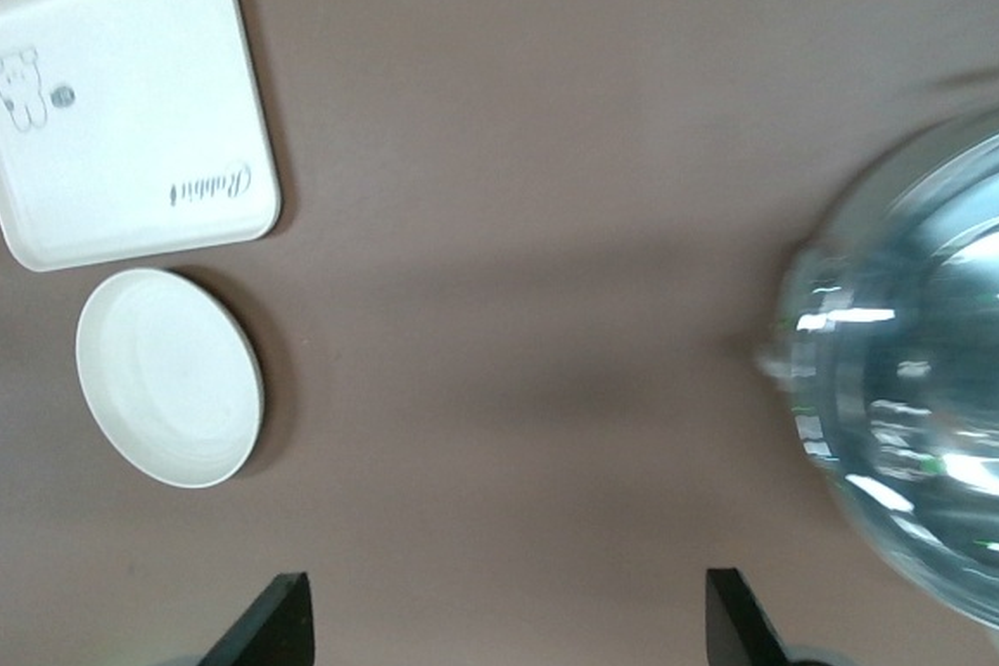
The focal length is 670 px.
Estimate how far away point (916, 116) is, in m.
0.38
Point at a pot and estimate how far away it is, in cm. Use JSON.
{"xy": [982, 388], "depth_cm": 36.2}
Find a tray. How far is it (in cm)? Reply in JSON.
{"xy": [135, 102], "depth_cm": 53.7}
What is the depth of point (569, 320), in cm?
47.6
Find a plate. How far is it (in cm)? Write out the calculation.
Location: (171, 377)
Edges: (118, 273), (222, 482)
Span in the image = √((222 − 118)² + (482 − 273)²) = 233 px
Physical span ≈ 20.5 cm
Depth = focal length × physical span / span in the image = 670 × 20.5 / 233 = 58.9 cm
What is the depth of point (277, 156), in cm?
51.3
